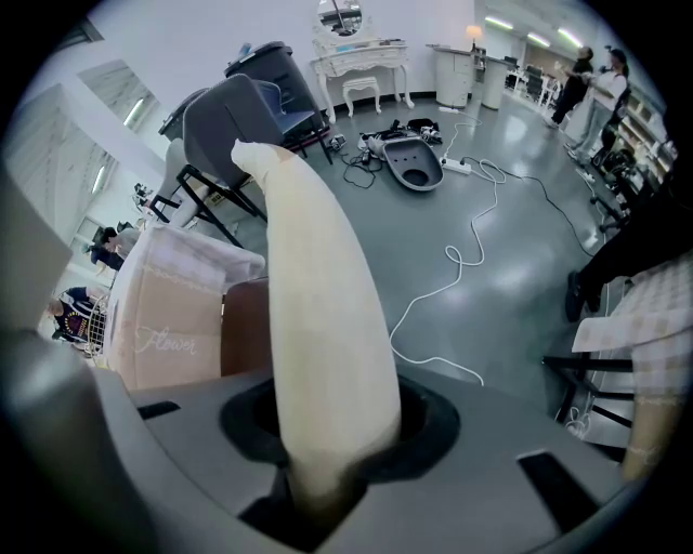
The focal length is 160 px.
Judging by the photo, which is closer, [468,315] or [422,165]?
[468,315]

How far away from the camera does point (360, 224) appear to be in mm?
869

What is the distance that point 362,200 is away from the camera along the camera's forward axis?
92.4 centimetres

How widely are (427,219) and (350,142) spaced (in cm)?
104.7

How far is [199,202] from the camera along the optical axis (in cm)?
67.2

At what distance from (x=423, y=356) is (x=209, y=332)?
0.760 meters

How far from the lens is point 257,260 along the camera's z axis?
0.609 meters

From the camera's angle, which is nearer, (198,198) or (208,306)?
(208,306)

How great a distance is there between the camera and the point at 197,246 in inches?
15.12

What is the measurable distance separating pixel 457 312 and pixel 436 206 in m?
0.585

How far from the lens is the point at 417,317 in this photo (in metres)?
0.641

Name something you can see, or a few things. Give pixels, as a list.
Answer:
- back rail [326,315]

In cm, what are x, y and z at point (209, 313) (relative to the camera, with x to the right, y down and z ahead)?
(-40.3, 9.8, 40.9)

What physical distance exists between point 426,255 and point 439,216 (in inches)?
10.28

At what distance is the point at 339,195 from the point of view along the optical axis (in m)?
0.984

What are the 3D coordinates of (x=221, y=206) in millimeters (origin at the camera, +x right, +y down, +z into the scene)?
(-1269, -783, 1391)

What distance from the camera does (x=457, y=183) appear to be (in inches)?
32.04

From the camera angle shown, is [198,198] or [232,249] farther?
[198,198]
